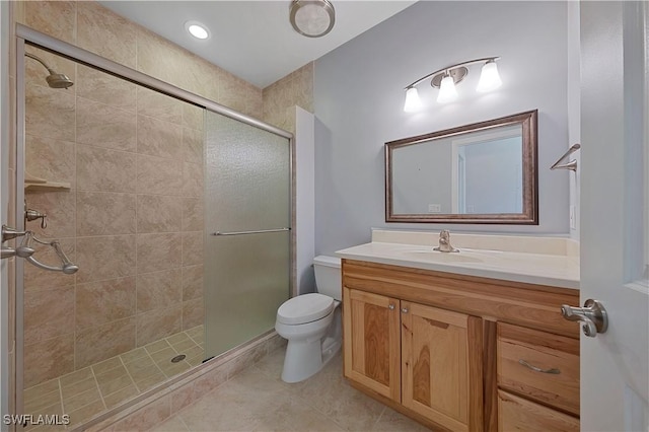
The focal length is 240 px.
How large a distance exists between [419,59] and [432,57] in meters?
0.09

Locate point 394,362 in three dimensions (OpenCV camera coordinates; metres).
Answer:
(0.34, 0.71, 1.15)

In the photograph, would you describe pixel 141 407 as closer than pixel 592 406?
No

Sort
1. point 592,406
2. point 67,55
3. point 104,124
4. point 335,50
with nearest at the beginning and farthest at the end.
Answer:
point 592,406, point 67,55, point 104,124, point 335,50

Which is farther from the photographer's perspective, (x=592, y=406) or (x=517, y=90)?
(x=517, y=90)

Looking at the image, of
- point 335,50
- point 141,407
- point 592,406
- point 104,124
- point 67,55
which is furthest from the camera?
point 335,50

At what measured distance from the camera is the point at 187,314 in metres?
2.13

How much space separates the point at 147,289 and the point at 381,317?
1.85 metres

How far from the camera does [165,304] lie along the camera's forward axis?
6.53 feet

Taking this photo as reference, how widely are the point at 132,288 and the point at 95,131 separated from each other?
45.8 inches

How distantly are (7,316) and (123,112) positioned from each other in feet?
5.08

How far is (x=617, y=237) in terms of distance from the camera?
1.29ft

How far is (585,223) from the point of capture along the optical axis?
19.1 inches

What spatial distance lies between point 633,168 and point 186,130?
2554mm

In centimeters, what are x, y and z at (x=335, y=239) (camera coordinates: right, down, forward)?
(9, 21, 206)

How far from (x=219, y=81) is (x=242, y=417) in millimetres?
2602

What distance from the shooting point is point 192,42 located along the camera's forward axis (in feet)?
6.27

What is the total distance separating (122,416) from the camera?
1.14m

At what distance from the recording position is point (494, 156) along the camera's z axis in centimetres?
135

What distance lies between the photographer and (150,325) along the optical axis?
191cm

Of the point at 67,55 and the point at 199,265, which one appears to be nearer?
the point at 67,55

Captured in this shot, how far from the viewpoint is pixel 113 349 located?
1.71 meters

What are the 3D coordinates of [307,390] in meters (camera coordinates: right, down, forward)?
(-0.10, 1.06, 1.43)
